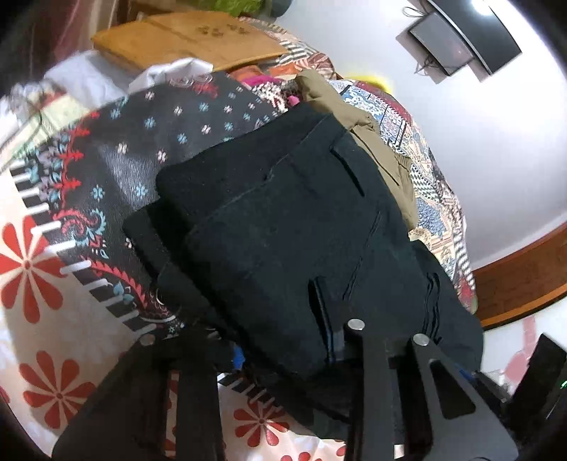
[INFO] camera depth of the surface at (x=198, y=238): 7.4 cm.
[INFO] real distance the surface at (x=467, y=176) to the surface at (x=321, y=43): 149.0 cm.
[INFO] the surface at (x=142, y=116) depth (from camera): 9.1 cm.
